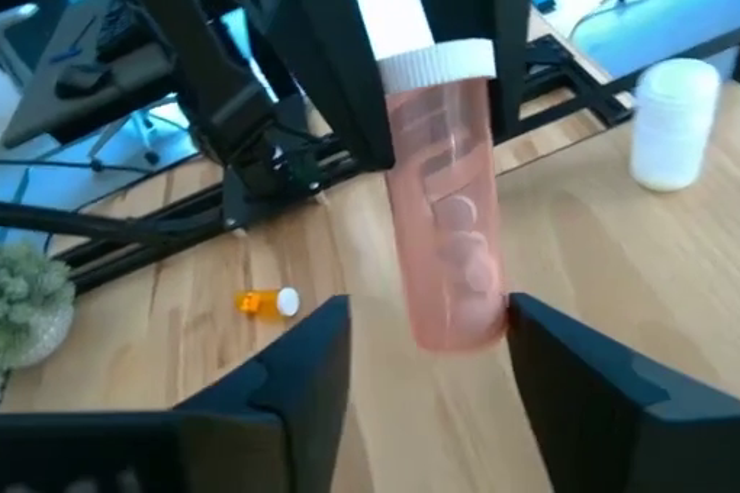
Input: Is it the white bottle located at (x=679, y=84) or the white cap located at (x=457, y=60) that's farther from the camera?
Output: The white bottle.
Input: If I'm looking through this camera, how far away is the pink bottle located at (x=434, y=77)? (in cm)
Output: 9.2 centimetres.
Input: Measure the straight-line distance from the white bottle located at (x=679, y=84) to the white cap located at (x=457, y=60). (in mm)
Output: 168 millimetres.
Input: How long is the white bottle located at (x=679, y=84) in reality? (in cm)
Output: 6.6 centimetres.
